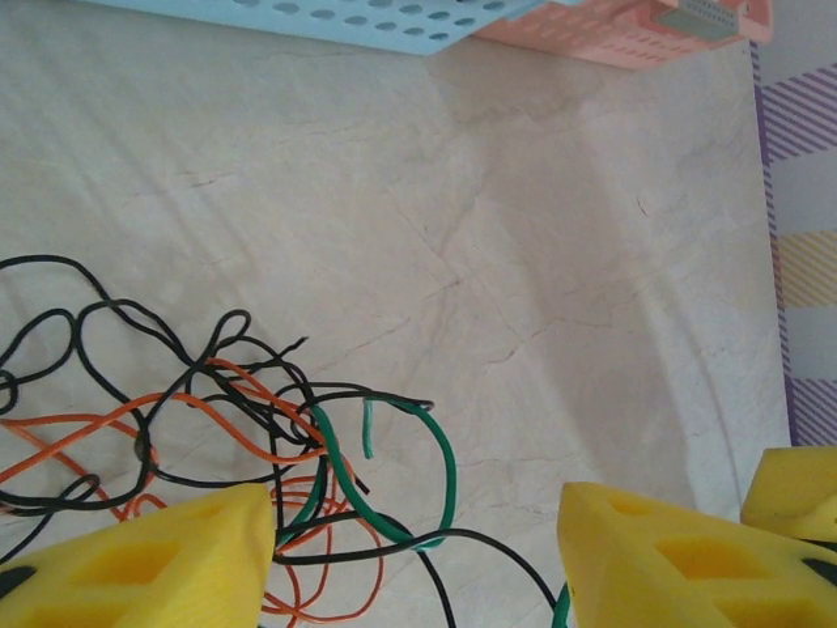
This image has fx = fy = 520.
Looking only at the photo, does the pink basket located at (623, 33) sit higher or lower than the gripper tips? Higher
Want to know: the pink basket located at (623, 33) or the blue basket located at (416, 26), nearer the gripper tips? The blue basket
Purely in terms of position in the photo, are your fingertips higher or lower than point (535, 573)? Higher
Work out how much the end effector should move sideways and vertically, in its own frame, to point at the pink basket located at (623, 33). Right by 119 mm, up by 90 mm
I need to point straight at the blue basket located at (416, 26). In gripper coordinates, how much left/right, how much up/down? Right by 2 mm, up by 87 mm
